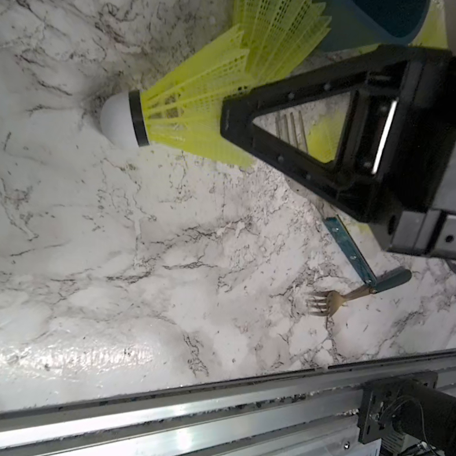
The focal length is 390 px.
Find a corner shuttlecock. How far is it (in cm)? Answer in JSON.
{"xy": [172, 114], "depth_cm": 20.0}
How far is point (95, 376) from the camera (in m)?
0.239
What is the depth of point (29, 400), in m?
0.216
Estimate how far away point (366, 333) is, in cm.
43.5
